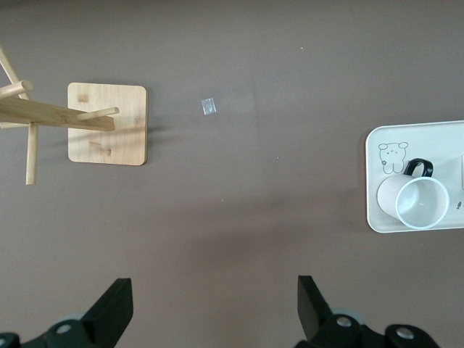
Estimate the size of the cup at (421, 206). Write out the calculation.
Actual size: about 10.6 cm
Endpoints: (398, 175), (435, 224)
Size in the image = sqrt((435 - 398)^2 + (224 - 175)^2) = 61 px
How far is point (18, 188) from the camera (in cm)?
59.8
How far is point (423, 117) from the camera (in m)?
0.558
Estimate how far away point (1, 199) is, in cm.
60.2
